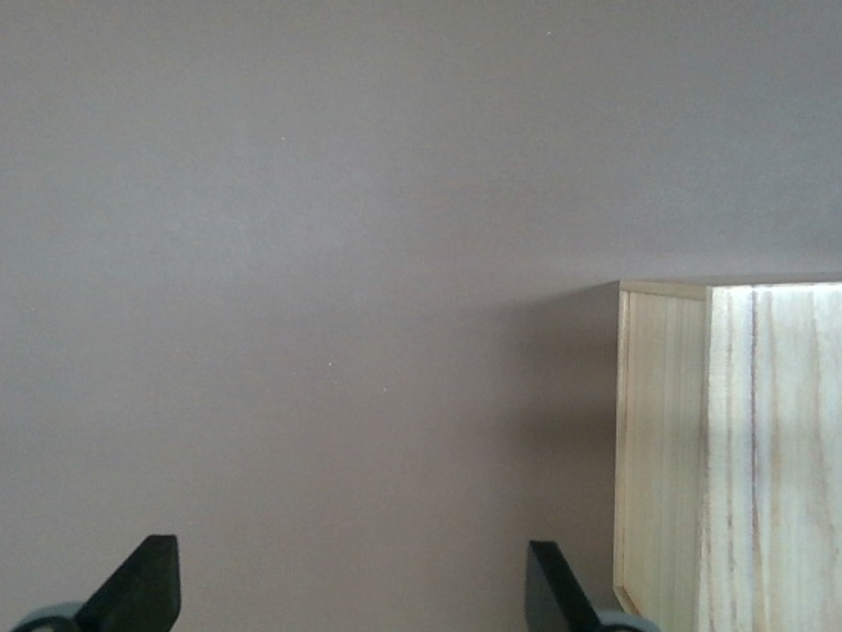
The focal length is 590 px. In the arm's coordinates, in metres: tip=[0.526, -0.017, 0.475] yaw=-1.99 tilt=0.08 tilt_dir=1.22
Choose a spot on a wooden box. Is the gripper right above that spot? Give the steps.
Wooden box: pixel (746, 414)
Where the gripper would land: (416, 366)
Error right in the picture ≈ 0.241 m
Error up in the picture ≈ -0.013 m
Picture right, in the arm's axes = (cos(yaw), sin(yaw)) = (cos(-1.99), sin(-1.99)) = (-0.407, -0.913)
Picture up, in the arm's axes = (-sin(yaw), cos(yaw)) = (0.913, -0.407)
Move = error right × picture right + error up × picture up = 0.241 × (-0.407, -0.913) + (-0.013) × (0.913, -0.407) = (-0.110, -0.215) m
Target = tip + move = (0.526, -0.017) + (-0.110, -0.215) = (0.416, -0.232) m
Distance to move = √((-0.110)² + (-0.215)²) = 0.242 m
Lined up (within 0.02 m)? 0.242 ≥ 0.02, so no
